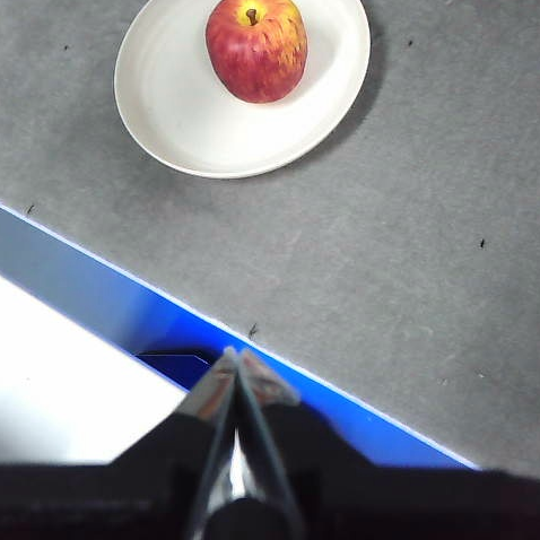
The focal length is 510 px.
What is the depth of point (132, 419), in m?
0.362
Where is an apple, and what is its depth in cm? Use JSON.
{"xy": [255, 36], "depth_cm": 33.6}
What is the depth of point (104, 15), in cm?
46.4
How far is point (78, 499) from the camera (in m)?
0.053
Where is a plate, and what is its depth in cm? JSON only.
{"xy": [177, 110], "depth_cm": 41.7}
